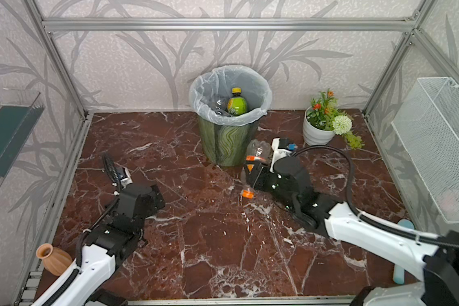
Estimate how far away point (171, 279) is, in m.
0.825
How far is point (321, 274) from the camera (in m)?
0.838
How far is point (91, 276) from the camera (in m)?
0.514
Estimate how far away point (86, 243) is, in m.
0.569
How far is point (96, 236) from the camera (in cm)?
58.2
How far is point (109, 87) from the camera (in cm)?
117.8
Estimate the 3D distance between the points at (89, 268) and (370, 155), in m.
0.995
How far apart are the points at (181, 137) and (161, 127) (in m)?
0.098
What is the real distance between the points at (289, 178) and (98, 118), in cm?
88.0
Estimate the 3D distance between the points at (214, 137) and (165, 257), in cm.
38.0
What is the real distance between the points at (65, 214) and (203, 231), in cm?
43.9
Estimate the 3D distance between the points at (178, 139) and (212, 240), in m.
0.414
